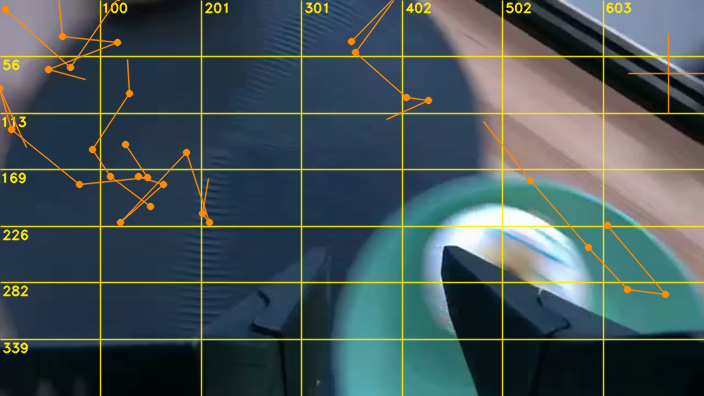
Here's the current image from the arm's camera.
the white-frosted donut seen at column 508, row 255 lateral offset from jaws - Right 7.3 cm.
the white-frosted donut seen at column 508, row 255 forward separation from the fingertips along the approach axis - 8.0 cm.
